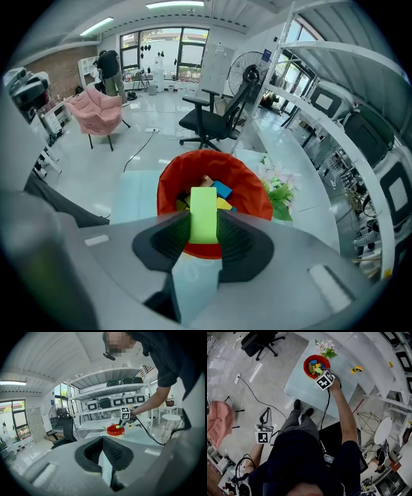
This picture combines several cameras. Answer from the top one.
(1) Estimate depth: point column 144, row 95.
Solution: 2521 millimetres.
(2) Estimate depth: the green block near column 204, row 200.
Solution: 109 millimetres.
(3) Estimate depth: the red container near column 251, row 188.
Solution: 174 millimetres.
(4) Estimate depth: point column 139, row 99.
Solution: 2315 millimetres.
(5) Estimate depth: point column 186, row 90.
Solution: 2860 millimetres.
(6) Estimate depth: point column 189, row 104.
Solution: 2408 millimetres.
